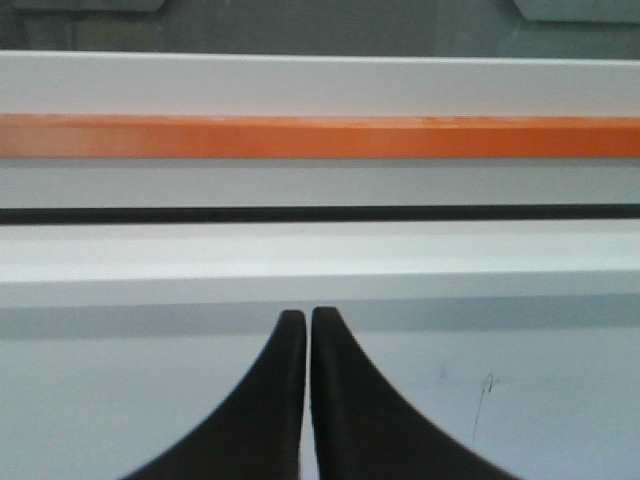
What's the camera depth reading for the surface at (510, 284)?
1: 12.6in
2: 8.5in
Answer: 1
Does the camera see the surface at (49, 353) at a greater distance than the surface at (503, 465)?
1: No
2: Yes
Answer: 1
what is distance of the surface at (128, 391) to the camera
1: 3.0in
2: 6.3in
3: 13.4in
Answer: 3
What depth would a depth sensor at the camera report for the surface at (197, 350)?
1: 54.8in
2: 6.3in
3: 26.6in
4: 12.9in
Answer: 4
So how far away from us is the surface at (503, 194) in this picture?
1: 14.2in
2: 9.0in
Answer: 1
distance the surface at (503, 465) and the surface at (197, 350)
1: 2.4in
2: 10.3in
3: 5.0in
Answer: 2
